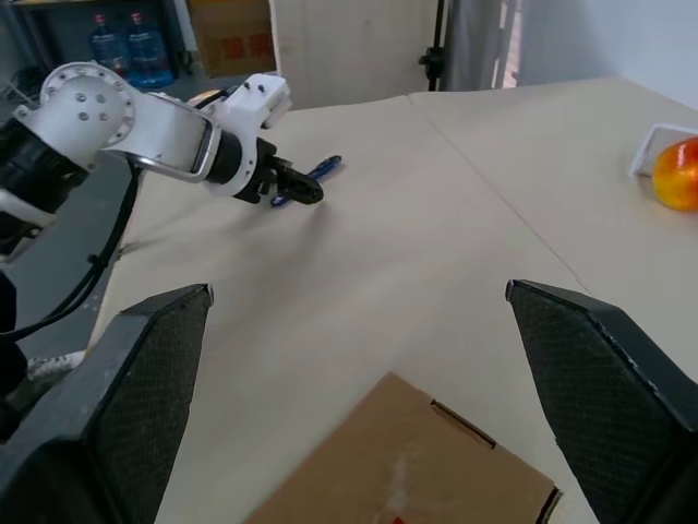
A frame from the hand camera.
Let me know the depth of the surface at x=505, y=479.
A) 0.260 m
B) 0.178 m
B
Distance between the surface at x=91, y=82 and the surface at x=429, y=121 please
A) 0.305 m
B) 0.464 m
B
The surface at x=317, y=241 is how far from the camera?
A) 0.414 m
B) 0.613 m
C) 0.279 m
A
Can you tell how far the surface at x=476, y=155 is from the camera?
A) 0.155 m
B) 0.541 m
C) 0.290 m
B
Under 0.3 m from the camera, the surface at x=263, y=251?
A) No
B) Yes
A
How far is the surface at x=91, y=82 from where the picture was taken?
A) 1.793 m
B) 0.967 m
C) 0.521 m
D) 0.281 m
D
Who's farther from the camera here, the surface at x=147, y=141 or the surface at x=429, y=121?
A) the surface at x=147, y=141
B) the surface at x=429, y=121
B
